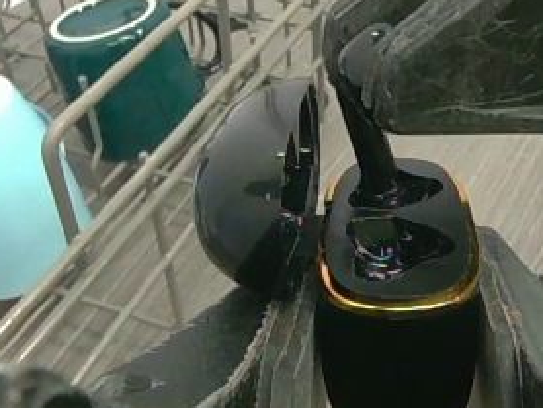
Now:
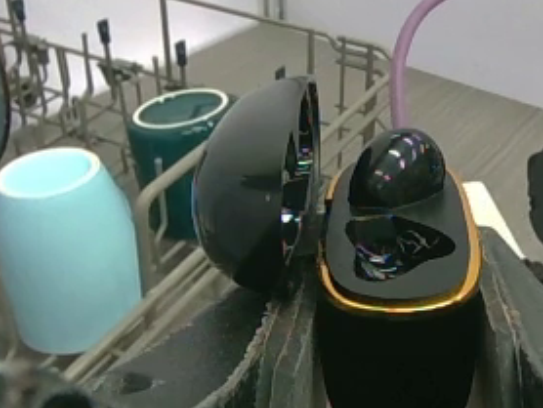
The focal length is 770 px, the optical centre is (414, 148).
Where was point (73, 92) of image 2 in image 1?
out of view
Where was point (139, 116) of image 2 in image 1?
[57, 28]
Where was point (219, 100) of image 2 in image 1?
[147, 4]
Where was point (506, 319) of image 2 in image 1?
on the gripper
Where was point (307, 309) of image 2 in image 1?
on the gripper
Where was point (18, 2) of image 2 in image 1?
out of view
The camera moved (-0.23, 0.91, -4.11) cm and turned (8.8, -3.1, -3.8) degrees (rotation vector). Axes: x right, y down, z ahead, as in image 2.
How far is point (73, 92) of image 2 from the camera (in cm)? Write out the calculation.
Same point in image 1: out of view, so can't triangulate
Estimated depth ≈ 78.8 cm
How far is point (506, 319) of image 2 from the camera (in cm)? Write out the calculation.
Same point in image 1: it moves with the camera, so can't triangulate
Estimated depth ≈ 9.4 cm
